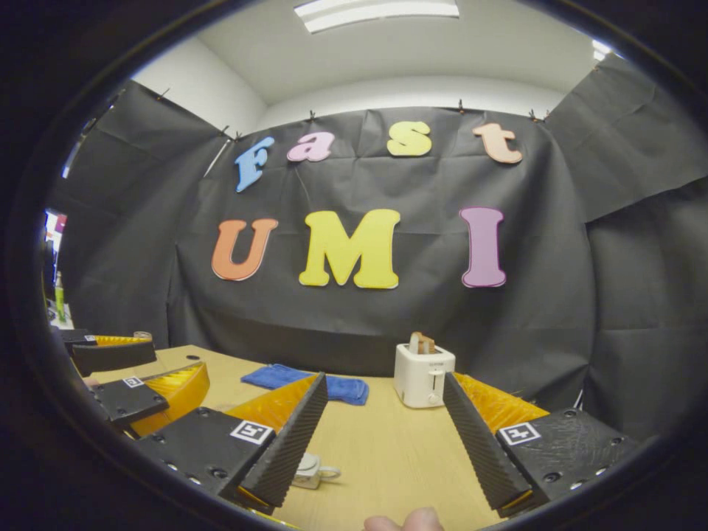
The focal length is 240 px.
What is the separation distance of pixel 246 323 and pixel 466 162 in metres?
1.131

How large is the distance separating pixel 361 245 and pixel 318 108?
4.958 feet

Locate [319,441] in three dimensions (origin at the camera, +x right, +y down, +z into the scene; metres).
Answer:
(-0.082, 0.366, 0.320)

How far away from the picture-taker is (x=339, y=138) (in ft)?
3.333

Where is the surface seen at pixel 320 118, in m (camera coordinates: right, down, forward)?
(-0.235, -0.962, 1.116)

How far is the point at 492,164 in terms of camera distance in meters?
0.760

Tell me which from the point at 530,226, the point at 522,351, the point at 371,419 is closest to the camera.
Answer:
the point at 371,419

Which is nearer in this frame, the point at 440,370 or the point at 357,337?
the point at 440,370

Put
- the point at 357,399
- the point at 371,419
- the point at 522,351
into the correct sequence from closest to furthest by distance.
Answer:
the point at 371,419 < the point at 357,399 < the point at 522,351

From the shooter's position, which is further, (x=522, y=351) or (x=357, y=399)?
(x=522, y=351)

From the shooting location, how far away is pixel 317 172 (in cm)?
95.3

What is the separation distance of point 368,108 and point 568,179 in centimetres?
122.9

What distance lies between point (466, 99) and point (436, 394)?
70.29 inches

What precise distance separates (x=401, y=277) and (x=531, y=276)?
0.444 m

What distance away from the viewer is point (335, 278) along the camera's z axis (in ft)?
2.673

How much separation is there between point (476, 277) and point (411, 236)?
26.4 cm

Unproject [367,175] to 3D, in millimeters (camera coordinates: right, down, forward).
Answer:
(45, -413, 900)

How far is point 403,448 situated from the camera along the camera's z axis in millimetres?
298

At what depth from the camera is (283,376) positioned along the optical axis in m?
0.627

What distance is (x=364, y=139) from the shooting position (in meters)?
0.976

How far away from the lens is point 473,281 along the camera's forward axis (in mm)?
665

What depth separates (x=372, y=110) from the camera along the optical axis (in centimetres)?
104.2

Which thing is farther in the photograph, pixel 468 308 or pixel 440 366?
pixel 468 308
